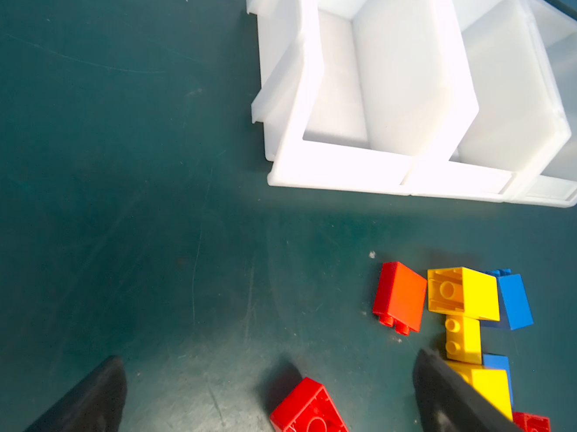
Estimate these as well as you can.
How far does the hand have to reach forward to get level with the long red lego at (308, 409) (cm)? 4 centimetres
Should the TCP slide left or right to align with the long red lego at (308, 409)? right
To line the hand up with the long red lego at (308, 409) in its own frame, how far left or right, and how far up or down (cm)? right: 2 centimetres, down: 9 centimetres
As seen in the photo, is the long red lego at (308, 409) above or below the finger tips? below
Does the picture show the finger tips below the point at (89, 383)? no
